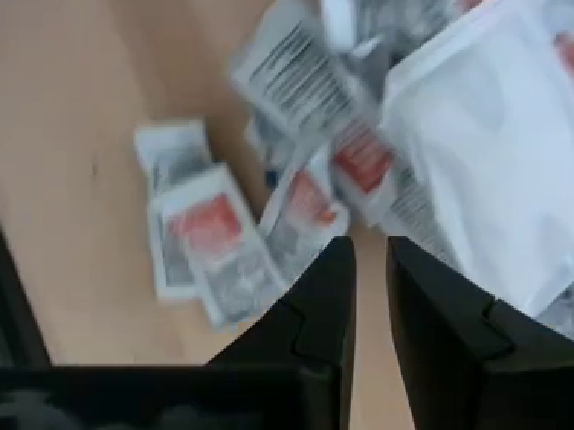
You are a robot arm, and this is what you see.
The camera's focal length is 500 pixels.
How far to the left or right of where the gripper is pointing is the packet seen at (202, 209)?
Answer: Left by 5.3 centimeters
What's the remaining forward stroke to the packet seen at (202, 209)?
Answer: 5.2 centimeters
